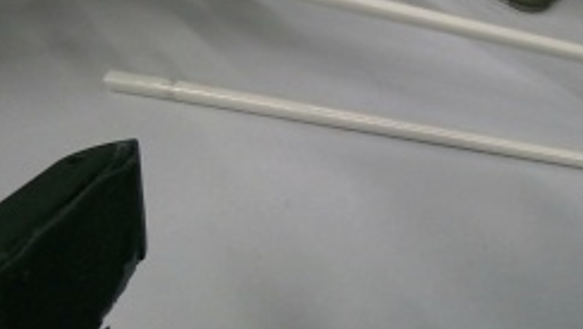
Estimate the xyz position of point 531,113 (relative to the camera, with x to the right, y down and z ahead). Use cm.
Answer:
(8.8, -1.9, 18.1)

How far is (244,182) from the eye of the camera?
18.3 centimetres

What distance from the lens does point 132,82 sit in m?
0.22

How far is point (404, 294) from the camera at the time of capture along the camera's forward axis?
0.489 feet

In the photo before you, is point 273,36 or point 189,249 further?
point 273,36

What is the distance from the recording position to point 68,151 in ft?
0.68

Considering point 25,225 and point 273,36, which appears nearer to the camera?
point 25,225

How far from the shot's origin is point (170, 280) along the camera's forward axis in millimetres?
165

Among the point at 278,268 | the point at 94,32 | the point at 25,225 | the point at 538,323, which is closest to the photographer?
the point at 25,225

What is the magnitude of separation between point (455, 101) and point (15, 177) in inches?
6.51

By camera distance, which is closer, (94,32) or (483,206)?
(483,206)

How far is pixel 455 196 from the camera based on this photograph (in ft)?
0.54

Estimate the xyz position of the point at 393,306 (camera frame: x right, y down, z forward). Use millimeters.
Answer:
(29, 40, 147)

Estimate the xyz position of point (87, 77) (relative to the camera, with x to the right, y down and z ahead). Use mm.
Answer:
(-89, -39, 233)

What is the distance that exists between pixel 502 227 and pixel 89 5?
225 mm

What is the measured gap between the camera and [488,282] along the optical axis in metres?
0.15

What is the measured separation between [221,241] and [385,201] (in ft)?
0.18

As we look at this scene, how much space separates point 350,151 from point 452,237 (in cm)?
4.8

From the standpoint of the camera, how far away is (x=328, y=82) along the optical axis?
207 mm

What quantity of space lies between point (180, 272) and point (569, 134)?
0.14 metres

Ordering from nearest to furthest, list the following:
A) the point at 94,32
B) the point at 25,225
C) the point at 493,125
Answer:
the point at 25,225 < the point at 493,125 < the point at 94,32

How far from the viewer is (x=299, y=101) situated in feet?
0.66

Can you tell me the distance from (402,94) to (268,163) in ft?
0.19
